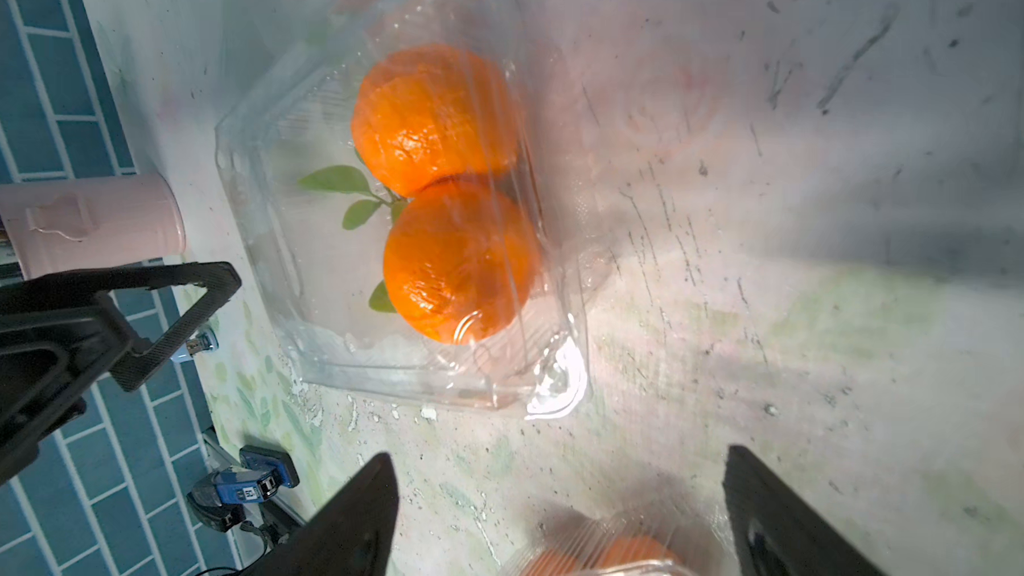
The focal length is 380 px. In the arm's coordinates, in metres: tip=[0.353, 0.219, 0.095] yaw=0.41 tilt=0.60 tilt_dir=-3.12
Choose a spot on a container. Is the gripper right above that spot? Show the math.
Container: at (330, 93)
Going straight down, the gripper lands at: (657, 330)
Error right in the image ≈ -0.219 m
Error up in the image ≈ 0.099 m
Image right, in the arm's axes = (cos(yaw), sin(yaw)) = (cos(0.41), sin(0.41)) = (0.917, 0.399)
Image up, in the arm's axes = (-sin(yaw), cos(yaw)) = (-0.399, 0.917)
Move = error right · image right + error up · image up = -0.219 · (0.917, 0.399) + 0.099 · (-0.399, 0.917) = (-0.240, 0.003) m
New position = tip + move = (0.353, 0.219) + (-0.240, 0.003) = (0.113, 0.222) m
Length of the move = √((-0.240)² + 0.003²) = 0.240 m
Lined up (within 0.02 m)? 0.240 ≥ 0.02, so no
